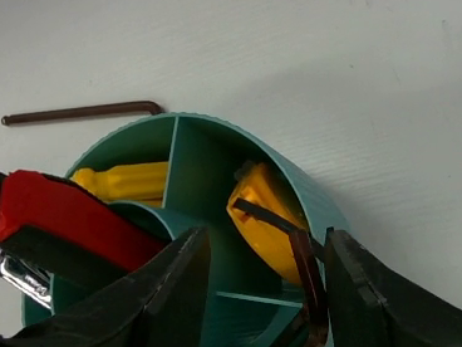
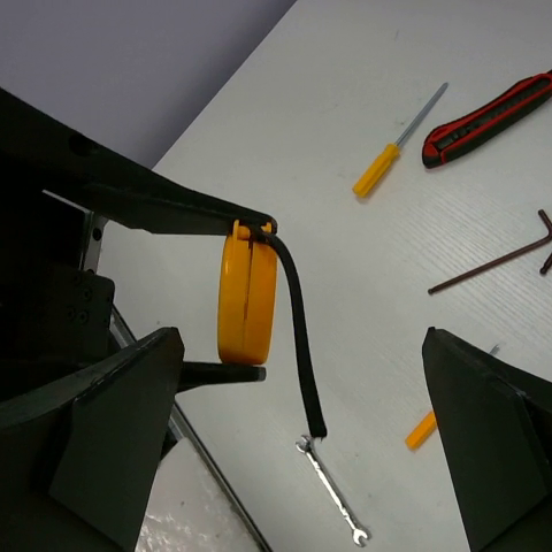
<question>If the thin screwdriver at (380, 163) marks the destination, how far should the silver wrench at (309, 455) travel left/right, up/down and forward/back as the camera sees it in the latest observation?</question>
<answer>3.1 inches right, 11.6 inches up, 2.2 inches forward</answer>
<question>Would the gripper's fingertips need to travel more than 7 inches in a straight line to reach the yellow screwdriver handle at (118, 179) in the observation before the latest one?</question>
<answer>no</answer>
